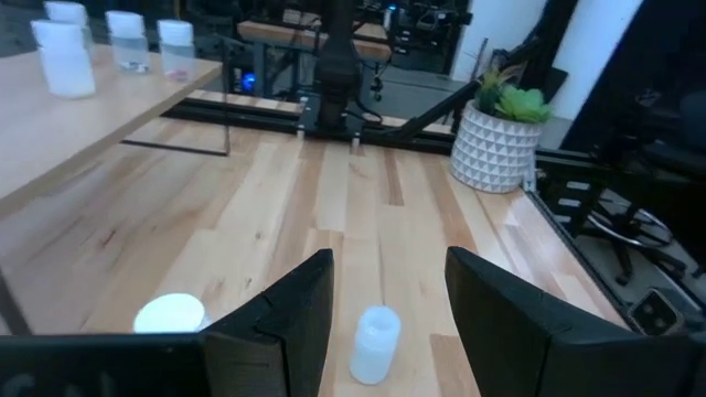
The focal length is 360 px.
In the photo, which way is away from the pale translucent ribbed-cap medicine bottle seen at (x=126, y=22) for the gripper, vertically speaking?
Down.
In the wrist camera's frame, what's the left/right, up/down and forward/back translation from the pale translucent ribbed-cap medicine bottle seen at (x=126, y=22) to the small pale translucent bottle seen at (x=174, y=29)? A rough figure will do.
Right 55mm, down 9mm, back 2mm.
